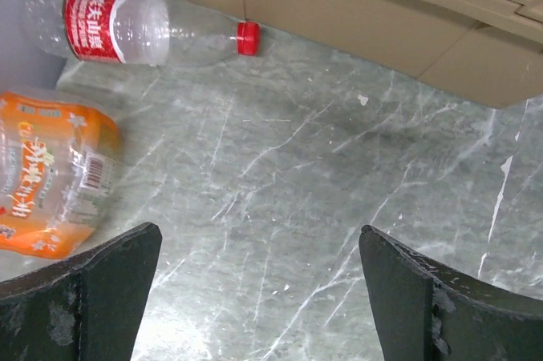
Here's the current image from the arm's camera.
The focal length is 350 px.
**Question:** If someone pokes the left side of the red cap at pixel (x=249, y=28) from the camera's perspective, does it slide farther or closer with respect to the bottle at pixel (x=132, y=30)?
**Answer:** Farther.

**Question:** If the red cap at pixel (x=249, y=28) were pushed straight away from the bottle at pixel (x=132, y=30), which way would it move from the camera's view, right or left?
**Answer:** Right.

